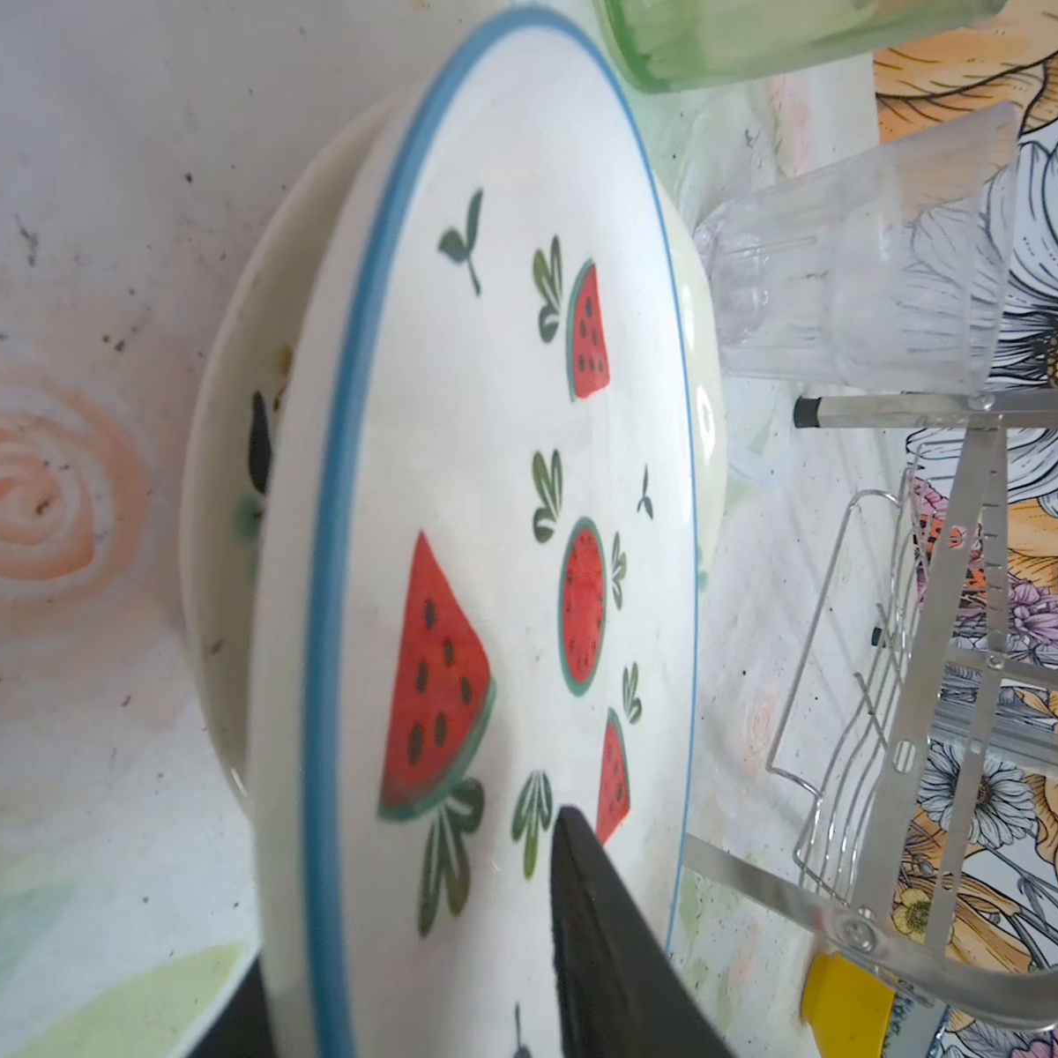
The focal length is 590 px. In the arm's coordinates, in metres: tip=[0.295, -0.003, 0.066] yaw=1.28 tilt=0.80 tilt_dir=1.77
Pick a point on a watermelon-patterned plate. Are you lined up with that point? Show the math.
Watermelon-patterned plate: pixel (474, 648)
Going straight down, the gripper lands at: (452, 849)
Error right in the image ≈ 0.012 m
Error up in the image ≈ 0.027 m
Image right, in the arm's axes = (cos(yaw), sin(yaw)) = (cos(1.28), sin(1.28)) = (0.287, 0.958)
Image up, in the arm's axes = (-sin(yaw), cos(yaw)) = (-0.958, 0.287)
Move = error right × image right + error up × image up = 0.012 × (0.287, 0.958) + 0.027 × (-0.958, 0.287) = (-0.022, 0.019) m
New position = tip + move = (0.295, -0.003) + (-0.022, 0.019) = (0.273, 0.016) m
Distance to move = √((-0.022)² + 0.019²) = 0.029 m
Lined up (within 0.02 m)? 0.029 ≥ 0.02, so no
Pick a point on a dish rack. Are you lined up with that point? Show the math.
Dish rack: pixel (933, 689)
Going straight down, the gripper lands at: (452, 849)
Error right in the image ≈ 0.241 m
Error up in the image ≈ -0.035 m, after correcting for the viewing angle (in raw pixels, the point is above the landing spot)
Image right, in the arm's axes = (cos(yaw), sin(yaw)) = (cos(1.28), sin(1.28)) = (0.287, 0.958)
Image up, in the arm's axes = (-sin(yaw), cos(yaw)) = (-0.958, 0.287)
Move = error right × image right + error up × image up = 0.241 × (0.287, 0.958) + (-0.035) × (-0.958, 0.287) = (0.103, 0.221) m
New position = tip + move = (0.295, -0.003) + (0.103, 0.221) = (0.398, 0.218) m
Distance to move = √(0.103² + 0.221²) = 0.244 m
Lined up (within 0.02 m)? 0.244 ≥ 0.02, so no
